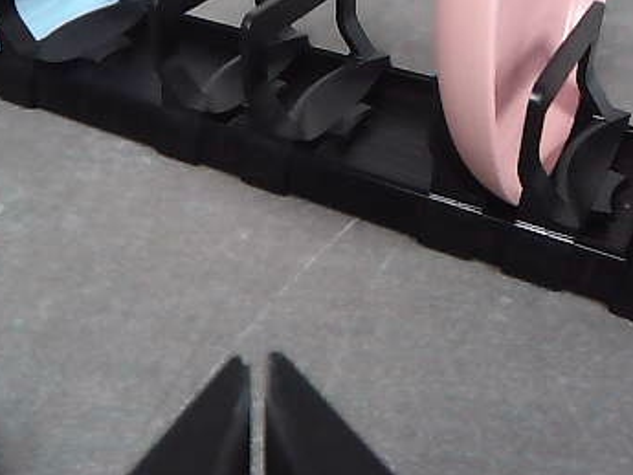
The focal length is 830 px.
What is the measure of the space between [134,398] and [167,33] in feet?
0.58

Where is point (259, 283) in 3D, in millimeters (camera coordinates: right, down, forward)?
(-22, 18, 324)

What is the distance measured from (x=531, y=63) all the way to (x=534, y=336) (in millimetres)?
145

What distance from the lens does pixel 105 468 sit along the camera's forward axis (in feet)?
0.83

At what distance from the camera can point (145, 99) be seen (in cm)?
38.9

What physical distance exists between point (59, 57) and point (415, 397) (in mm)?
274

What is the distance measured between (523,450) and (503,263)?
88 mm

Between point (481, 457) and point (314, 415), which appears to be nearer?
point (314, 415)

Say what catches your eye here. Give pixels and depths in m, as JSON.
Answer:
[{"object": "rack", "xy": [386, 180], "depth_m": 0.348}, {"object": "counter", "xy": [109, 243], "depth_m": 0.338}]

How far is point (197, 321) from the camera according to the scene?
304mm

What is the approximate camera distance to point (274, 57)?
0.43 meters

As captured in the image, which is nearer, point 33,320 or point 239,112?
point 33,320

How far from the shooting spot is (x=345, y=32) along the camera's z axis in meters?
0.43

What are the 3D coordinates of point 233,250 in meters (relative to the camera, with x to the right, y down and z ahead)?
(-0.034, 0.005, 0.340)

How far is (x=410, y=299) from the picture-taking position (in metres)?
0.32

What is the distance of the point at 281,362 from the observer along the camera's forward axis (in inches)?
4.91

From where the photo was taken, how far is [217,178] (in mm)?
381

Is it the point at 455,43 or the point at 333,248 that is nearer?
the point at 455,43
